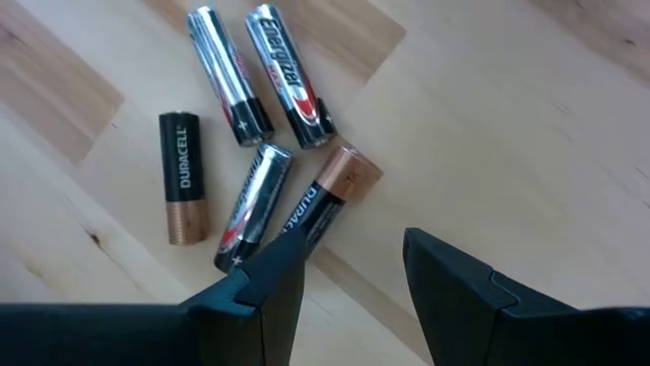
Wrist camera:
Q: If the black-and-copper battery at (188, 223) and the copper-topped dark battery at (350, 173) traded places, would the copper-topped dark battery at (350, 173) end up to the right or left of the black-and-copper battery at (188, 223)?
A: Left
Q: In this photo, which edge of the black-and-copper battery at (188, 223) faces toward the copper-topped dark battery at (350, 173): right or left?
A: Right
